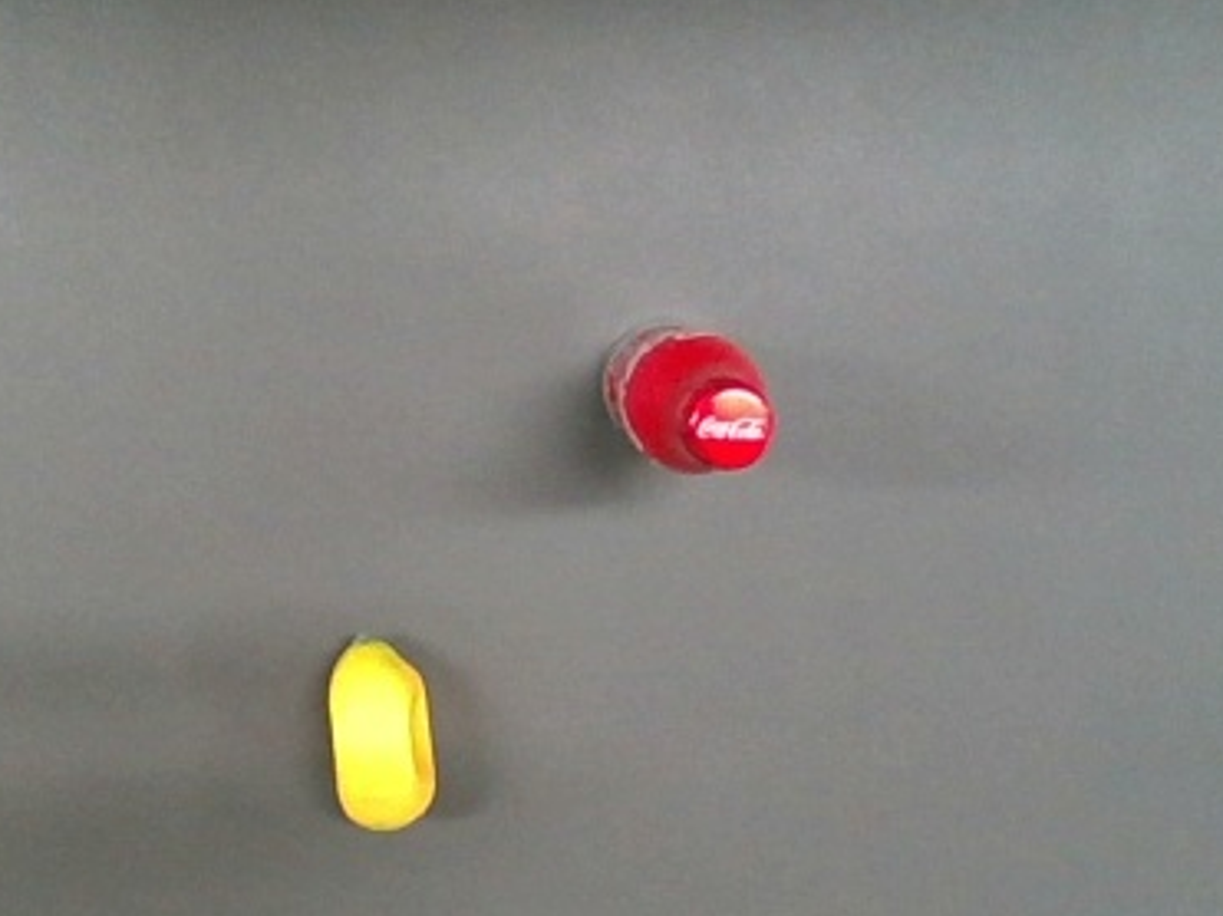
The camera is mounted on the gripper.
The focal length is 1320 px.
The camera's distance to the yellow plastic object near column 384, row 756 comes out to fifty-five centimetres.
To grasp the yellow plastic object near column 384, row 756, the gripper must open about four centimetres.
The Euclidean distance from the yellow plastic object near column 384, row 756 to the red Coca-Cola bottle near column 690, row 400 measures twenty-one centimetres.
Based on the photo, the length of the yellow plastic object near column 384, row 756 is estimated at eight centimetres.
